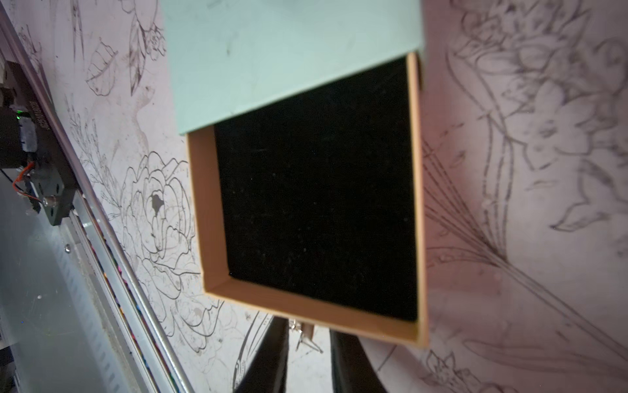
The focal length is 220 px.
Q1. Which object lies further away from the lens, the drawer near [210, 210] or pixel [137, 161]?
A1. pixel [137, 161]

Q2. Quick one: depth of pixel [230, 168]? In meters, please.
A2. 0.099

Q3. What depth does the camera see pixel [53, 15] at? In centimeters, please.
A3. 22.2

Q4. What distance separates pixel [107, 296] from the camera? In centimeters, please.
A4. 22.0

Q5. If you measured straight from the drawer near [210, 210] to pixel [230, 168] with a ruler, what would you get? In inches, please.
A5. 0.8

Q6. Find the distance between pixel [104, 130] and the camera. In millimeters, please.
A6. 194

